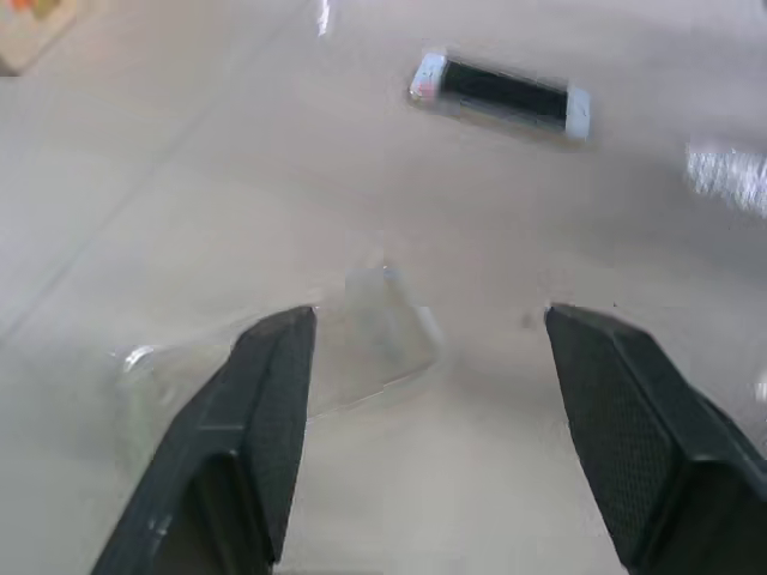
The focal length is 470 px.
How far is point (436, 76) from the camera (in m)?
0.304
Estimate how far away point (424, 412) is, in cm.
18.0
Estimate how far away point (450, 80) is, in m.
0.302
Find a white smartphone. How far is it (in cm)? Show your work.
Position in the image: (549, 107)
Opposite edges: (416, 74), (589, 116)
Size in the image = √((589 − 416)² + (116 − 74)²) = 178 px
Real size ≈ 11.4 cm
Distance from the camera = focal length × real size / size in the image = 470 × 11.4 / 178 = 30.1 cm
